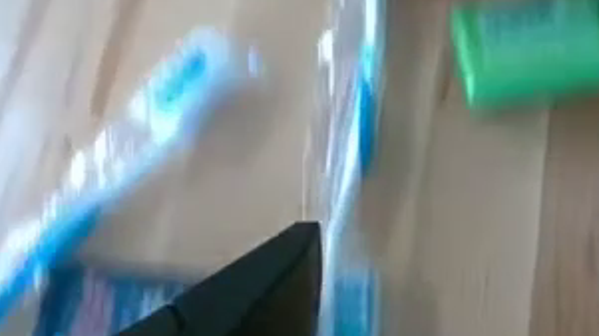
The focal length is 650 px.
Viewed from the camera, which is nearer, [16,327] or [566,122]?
[566,122]

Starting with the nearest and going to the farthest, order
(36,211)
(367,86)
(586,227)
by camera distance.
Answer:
(586,227) < (367,86) < (36,211)

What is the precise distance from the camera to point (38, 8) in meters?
0.31

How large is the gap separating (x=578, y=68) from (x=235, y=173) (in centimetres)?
13.3

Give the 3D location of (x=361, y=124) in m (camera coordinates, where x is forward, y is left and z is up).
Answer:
(0.236, -0.023, 0.016)

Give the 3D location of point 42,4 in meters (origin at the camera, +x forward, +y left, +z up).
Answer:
(0.314, 0.115, 0.075)

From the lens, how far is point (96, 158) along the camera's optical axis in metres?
0.26

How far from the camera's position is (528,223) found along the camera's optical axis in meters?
0.22

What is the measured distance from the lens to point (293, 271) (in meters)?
0.09

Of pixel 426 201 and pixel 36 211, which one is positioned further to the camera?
pixel 36 211

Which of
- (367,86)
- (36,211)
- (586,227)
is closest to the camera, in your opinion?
(586,227)

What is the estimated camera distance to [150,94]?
0.26 meters

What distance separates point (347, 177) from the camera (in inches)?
9.11

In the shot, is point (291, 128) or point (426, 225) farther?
point (291, 128)

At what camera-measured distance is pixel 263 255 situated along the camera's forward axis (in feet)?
0.31

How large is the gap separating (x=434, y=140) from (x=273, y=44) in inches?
3.19

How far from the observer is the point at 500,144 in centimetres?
23.0

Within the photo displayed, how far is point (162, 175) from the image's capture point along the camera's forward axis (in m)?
0.26

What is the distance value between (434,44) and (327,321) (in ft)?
0.38

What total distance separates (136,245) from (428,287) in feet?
0.36

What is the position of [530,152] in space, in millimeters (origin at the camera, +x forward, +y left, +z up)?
(225, -84, 6)
